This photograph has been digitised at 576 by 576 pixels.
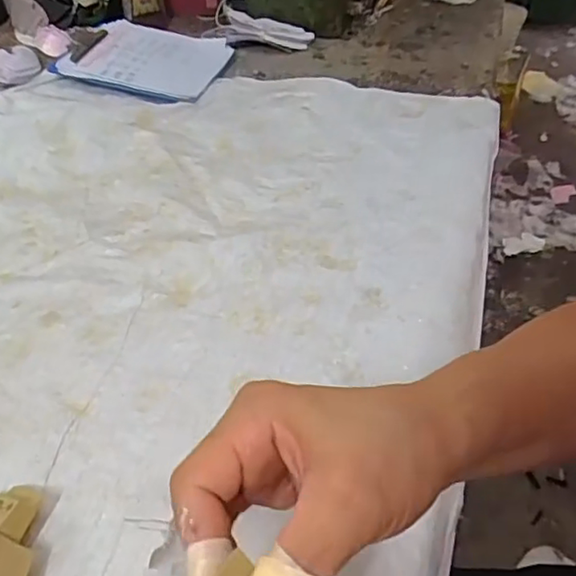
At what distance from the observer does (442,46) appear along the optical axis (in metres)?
0.84

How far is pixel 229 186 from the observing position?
617 millimetres

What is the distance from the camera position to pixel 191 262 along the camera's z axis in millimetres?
541

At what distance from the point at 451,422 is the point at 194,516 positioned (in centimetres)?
10.5

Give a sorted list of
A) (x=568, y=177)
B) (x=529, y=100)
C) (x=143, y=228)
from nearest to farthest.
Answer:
(x=143, y=228), (x=568, y=177), (x=529, y=100)

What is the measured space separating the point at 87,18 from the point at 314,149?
0.52m

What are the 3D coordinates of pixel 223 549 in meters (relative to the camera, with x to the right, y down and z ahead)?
(-0.023, 0.091, 0.210)

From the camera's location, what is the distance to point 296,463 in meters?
0.22

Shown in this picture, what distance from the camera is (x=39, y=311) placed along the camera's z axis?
1.653ft

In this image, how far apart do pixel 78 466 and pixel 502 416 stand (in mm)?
293

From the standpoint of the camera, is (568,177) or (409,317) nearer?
(409,317)

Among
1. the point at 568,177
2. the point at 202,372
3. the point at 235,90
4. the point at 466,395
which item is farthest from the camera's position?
the point at 568,177

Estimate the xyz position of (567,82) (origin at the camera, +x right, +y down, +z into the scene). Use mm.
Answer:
(1018, -754, 2203)

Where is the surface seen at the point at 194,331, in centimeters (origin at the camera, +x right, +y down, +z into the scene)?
(-7.9, 3.6, 49.4)

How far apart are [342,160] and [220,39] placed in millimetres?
333

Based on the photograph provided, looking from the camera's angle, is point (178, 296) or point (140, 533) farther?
point (178, 296)

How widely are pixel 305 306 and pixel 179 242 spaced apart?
0.14 m

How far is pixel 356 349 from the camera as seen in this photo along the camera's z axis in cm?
48.0

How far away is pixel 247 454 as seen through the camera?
0.22m

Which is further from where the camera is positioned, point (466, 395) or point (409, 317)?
point (409, 317)

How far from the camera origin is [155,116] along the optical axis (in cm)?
70.1

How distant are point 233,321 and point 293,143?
10.29 inches

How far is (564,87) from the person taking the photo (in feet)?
7.16
